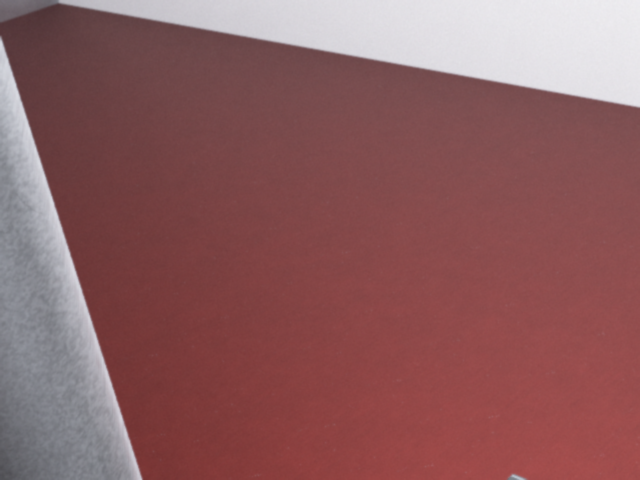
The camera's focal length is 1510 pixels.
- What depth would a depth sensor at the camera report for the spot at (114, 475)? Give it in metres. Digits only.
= 0.39
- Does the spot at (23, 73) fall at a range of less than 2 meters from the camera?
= no
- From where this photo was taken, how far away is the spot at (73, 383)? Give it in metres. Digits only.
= 0.37
